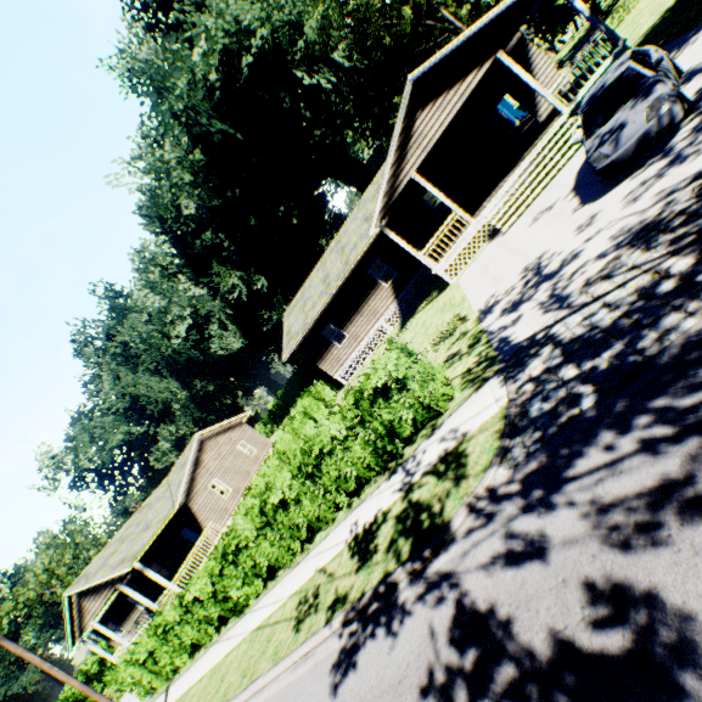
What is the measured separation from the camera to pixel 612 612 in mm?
3619

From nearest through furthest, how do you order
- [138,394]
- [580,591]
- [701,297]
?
1. [580,591]
2. [701,297]
3. [138,394]

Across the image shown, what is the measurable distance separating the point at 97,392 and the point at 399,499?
82.0 m

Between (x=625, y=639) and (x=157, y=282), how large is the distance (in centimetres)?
4394

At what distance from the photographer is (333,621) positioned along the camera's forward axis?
7.61m

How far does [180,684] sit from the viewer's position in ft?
46.4

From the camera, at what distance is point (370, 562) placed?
7.88m

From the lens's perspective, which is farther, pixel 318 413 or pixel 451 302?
pixel 318 413

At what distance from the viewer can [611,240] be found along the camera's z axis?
27.2 ft

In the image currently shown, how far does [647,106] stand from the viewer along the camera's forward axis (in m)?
8.80

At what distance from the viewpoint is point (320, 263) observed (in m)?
28.7

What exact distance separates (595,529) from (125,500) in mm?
89853

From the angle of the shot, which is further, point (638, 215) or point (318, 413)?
point (318, 413)

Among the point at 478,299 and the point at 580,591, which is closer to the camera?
the point at 580,591

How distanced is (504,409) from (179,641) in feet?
52.6

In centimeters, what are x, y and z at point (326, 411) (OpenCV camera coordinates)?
(-155, 383, 2421)

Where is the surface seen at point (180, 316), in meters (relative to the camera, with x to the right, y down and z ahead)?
(-25.43, -5.02, 57.45)

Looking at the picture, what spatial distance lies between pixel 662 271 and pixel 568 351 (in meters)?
1.72

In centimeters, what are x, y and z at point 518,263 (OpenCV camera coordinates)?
(519, -270, 1234)

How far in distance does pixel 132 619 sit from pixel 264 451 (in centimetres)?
1749

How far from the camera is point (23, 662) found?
71.3 meters

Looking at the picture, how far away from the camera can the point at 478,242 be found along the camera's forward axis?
19.5m

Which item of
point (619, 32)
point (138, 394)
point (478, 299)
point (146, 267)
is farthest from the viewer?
point (138, 394)
